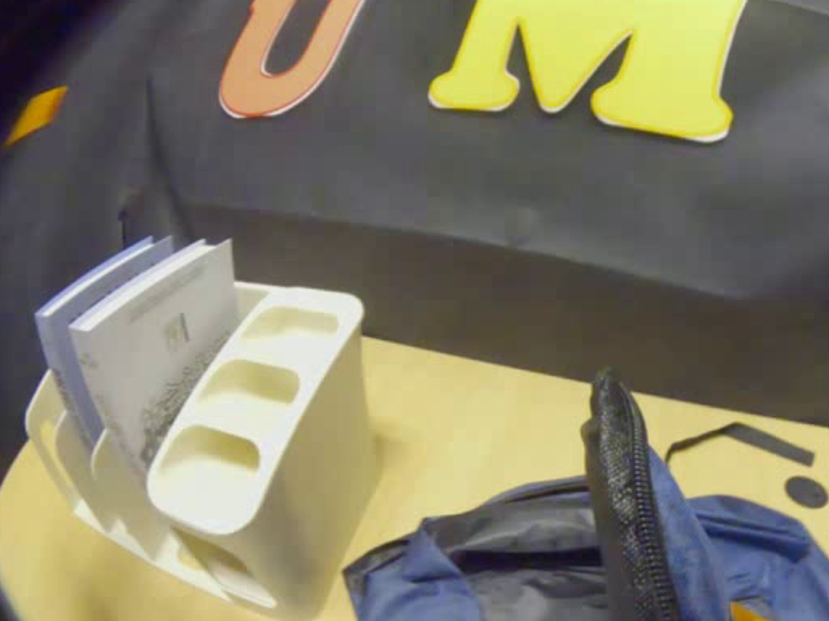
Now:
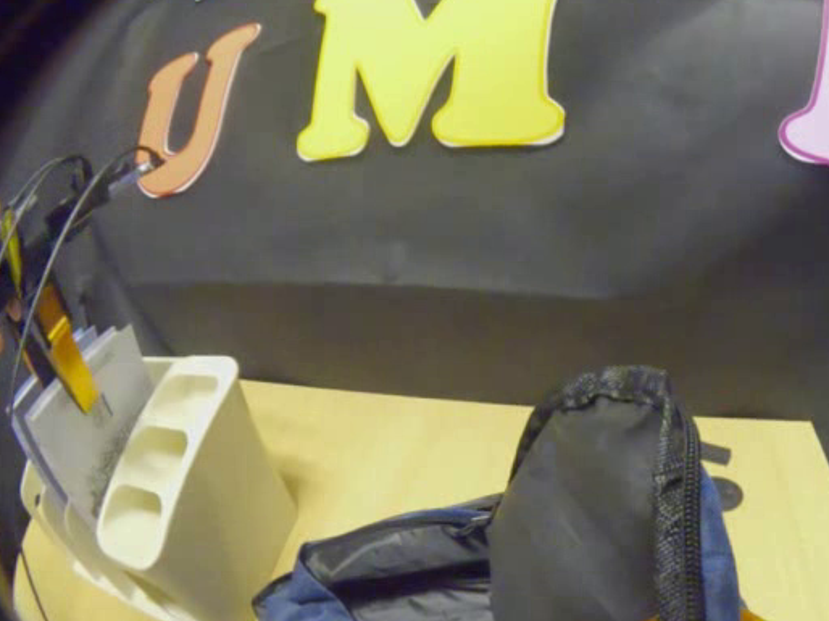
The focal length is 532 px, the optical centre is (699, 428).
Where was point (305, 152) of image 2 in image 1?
[439, 98]
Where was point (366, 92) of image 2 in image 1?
[524, 51]
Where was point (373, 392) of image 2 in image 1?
[454, 357]
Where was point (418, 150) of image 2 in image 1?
[569, 121]
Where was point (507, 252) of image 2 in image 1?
[646, 239]
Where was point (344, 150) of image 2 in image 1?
[486, 104]
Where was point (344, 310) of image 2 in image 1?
[447, 268]
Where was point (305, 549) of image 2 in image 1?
[429, 521]
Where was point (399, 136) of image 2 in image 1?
[553, 102]
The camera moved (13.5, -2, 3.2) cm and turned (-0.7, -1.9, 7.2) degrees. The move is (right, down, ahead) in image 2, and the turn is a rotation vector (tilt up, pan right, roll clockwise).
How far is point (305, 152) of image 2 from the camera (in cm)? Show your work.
Same point in image 1: (439, 98)
Lens distortion: too large to triangulate
Depth by eye ≈ 42.4 cm
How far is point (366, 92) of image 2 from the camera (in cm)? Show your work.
Same point in image 1: (524, 51)
Lens distortion: too large to triangulate
Depth by eye ≈ 38.6 cm
